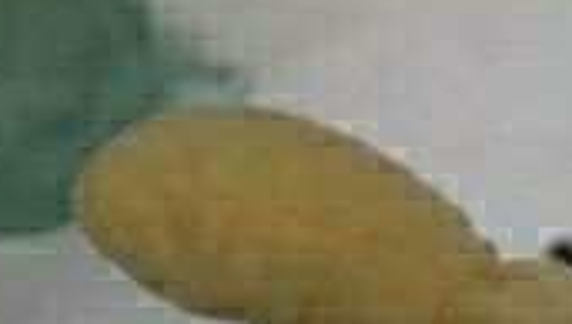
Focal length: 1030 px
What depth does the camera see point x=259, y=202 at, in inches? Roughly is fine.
6
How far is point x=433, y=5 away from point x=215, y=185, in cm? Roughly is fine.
29
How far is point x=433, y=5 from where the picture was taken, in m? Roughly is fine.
0.43
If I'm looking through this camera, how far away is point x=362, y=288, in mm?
152
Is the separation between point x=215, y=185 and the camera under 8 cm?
No
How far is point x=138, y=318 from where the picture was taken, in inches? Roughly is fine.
17
